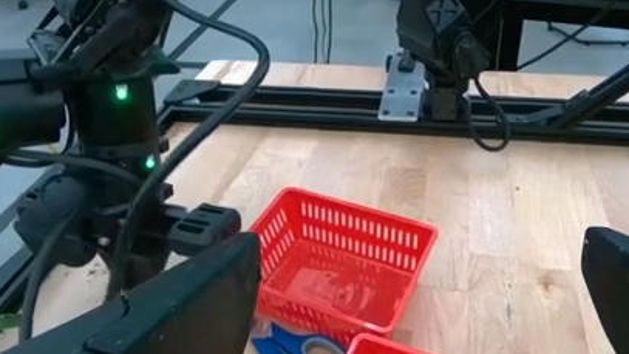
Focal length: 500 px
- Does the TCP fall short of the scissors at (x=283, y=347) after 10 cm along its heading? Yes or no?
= yes
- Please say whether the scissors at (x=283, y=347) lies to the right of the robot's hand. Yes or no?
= no
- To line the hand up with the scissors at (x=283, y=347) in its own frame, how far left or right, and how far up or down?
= 8.2 cm left and 22.4 cm down
